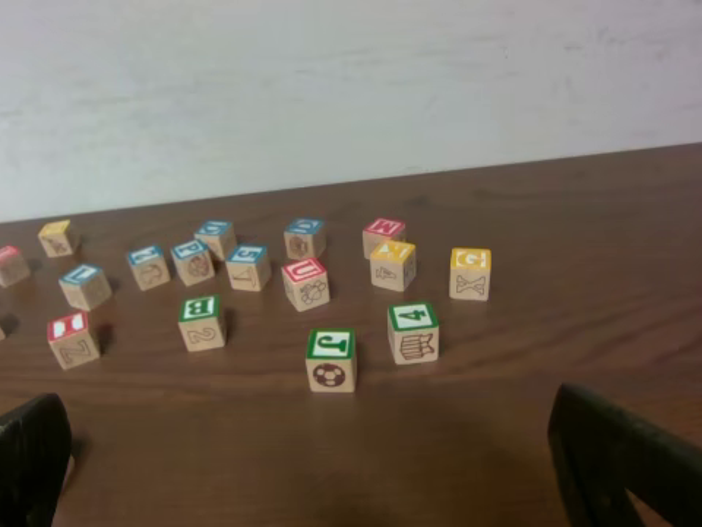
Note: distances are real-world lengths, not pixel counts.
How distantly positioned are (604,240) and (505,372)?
20.2cm

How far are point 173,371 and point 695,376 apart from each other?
34.7cm

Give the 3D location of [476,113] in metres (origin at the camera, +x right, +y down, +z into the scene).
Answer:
(0.149, -0.182, 0.592)

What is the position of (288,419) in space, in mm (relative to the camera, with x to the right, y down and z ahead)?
(-41, 101, 304)

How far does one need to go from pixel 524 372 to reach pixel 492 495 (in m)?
0.095

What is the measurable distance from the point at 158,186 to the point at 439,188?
36.1 cm

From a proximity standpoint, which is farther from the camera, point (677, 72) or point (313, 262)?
point (677, 72)

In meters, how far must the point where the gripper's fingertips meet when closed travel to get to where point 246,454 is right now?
0.212

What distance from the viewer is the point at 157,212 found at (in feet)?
1.951

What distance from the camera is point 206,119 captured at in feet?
1.857

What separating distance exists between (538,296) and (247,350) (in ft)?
0.768

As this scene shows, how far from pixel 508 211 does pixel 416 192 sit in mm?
110

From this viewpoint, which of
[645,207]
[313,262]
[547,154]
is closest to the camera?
[313,262]

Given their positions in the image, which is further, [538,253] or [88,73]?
[88,73]

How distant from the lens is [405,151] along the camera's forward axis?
0.610 metres

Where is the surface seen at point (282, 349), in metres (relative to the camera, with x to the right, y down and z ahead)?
(-0.053, 0.065, 0.360)

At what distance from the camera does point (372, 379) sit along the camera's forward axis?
0.329 metres

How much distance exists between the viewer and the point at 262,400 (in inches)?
12.51

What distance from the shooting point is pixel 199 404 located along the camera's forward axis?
12.52 inches

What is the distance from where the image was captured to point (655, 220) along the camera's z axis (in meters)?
0.480

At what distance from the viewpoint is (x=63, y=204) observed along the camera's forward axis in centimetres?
61.0

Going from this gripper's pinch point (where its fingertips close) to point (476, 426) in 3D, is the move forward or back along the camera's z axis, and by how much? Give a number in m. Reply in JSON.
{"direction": "forward", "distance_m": 0.197}

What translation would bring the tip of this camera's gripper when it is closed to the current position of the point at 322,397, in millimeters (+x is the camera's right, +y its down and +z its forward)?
(-9, 55, 223)

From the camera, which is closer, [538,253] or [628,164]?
[538,253]

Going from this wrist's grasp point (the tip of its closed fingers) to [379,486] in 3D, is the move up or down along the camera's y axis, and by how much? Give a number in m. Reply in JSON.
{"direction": "down", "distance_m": 0.088}

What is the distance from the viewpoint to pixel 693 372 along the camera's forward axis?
318 mm

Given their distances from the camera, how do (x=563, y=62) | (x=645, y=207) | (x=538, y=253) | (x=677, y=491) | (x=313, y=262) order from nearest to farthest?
(x=677, y=491)
(x=313, y=262)
(x=538, y=253)
(x=645, y=207)
(x=563, y=62)
